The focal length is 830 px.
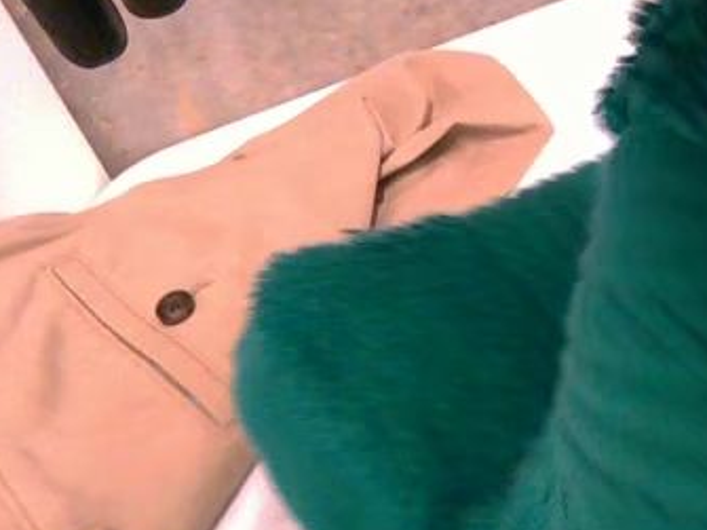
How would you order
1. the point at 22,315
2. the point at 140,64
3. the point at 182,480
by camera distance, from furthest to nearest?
the point at 140,64
the point at 22,315
the point at 182,480

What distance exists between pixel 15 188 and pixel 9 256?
0.773 feet

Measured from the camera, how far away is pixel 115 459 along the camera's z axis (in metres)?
0.285

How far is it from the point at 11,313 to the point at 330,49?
0.375 metres

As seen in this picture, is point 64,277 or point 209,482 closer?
point 209,482

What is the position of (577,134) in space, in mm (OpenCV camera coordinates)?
(110, -65, 401)

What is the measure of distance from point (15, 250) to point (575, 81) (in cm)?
30.2

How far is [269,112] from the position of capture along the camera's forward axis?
26.13 inches

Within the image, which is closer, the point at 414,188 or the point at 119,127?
the point at 414,188

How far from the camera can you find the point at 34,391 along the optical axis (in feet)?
1.035

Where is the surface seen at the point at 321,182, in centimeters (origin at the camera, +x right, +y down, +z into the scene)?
(-1.4, -3.9, 39.1)

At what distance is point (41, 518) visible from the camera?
27.1cm

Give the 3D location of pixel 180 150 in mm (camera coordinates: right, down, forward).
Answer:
(-139, -93, 680)

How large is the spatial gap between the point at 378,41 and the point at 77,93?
0.247 metres

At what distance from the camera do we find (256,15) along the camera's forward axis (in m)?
0.636

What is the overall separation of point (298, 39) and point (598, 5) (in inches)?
8.90

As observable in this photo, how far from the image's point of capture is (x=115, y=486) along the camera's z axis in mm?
276

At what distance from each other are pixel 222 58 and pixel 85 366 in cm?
39.0

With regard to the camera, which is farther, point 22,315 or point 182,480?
point 22,315

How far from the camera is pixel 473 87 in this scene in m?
0.466

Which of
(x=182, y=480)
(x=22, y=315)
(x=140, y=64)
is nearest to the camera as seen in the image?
(x=182, y=480)

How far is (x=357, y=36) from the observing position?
25.09 inches

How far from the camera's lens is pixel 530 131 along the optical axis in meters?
0.408
